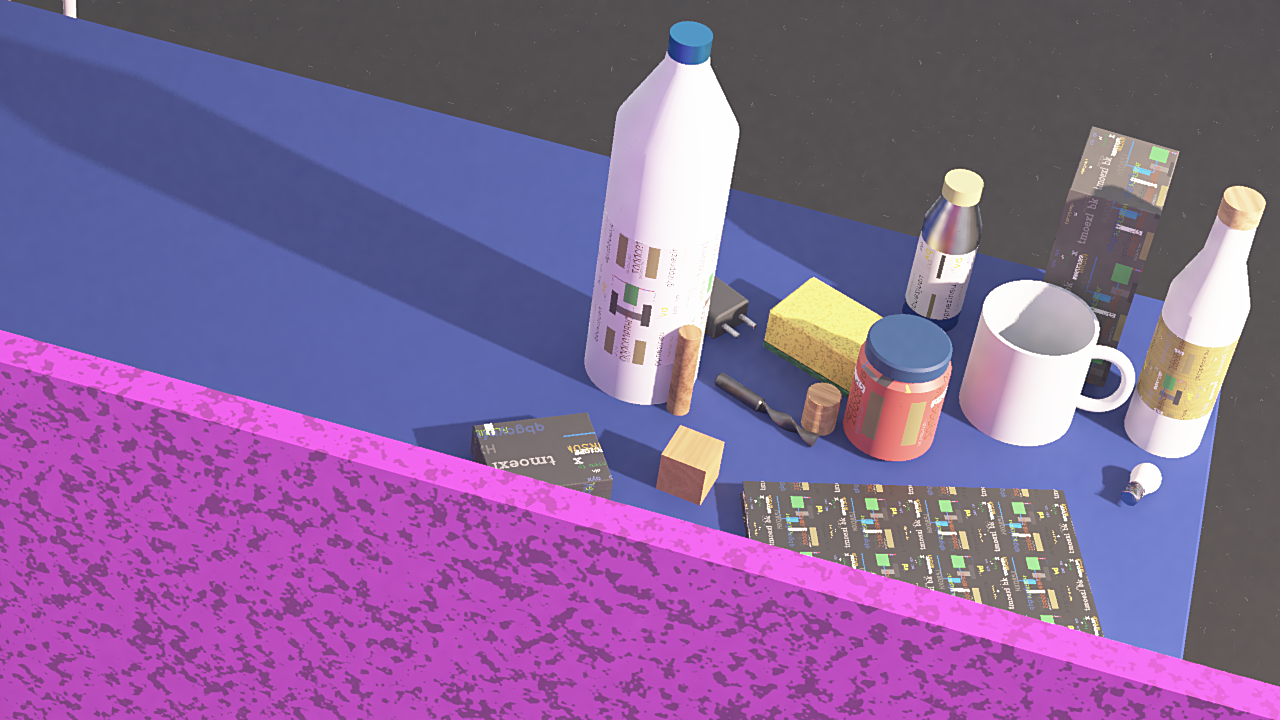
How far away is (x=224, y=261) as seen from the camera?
191.7 cm

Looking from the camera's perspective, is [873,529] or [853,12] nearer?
[873,529]

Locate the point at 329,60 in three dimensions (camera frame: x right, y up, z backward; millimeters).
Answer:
(-420, 405, -3288)

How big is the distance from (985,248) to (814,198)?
0.232 m

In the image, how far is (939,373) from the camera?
1.780 m

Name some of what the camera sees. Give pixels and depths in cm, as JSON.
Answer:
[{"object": "cylinder", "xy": [821, 408], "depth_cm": 182.6}]

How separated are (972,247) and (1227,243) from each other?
220mm

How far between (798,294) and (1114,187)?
258mm

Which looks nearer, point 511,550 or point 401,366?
point 511,550

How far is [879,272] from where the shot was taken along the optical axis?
78.67 inches

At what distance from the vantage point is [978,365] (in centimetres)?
184.7

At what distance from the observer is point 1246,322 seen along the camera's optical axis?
3.094 meters

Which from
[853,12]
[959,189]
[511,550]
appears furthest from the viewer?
[853,12]

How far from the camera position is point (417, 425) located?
1.805 metres

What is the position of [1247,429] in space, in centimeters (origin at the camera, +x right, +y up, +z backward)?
(73.5, -8.4, -294.3)

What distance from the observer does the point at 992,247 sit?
3.149m

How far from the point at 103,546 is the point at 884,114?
88.86 inches

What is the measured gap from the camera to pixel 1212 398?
6.038ft
